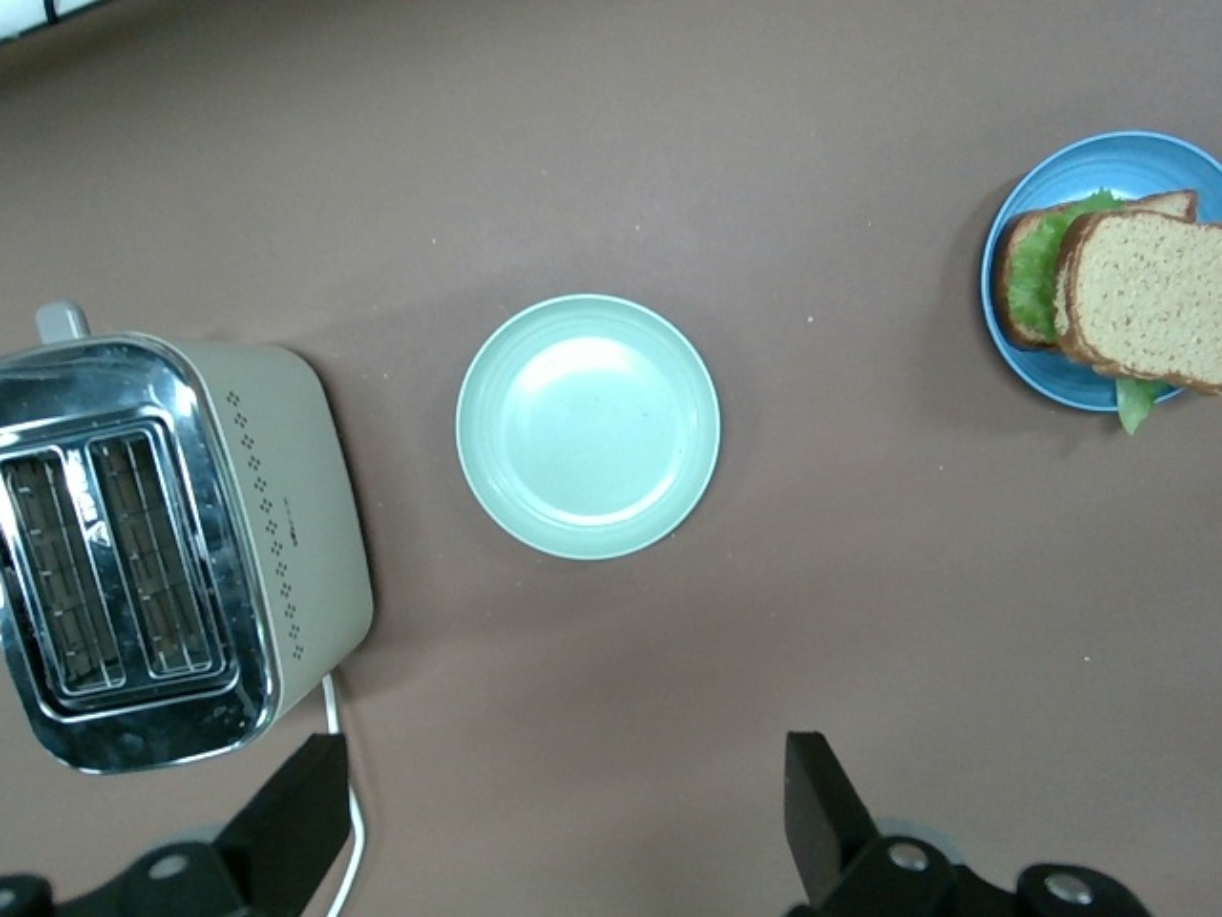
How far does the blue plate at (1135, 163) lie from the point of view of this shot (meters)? Roughly 0.542 meters from the viewpoint.
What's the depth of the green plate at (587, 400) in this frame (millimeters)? Close to 571 millimeters.
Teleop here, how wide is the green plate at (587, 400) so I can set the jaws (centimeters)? Close to 19.8 centimeters.
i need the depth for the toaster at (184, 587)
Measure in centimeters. It's about 43.1 centimeters away.
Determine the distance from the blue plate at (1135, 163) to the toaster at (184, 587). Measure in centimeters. Roughly 71.1 centimeters.
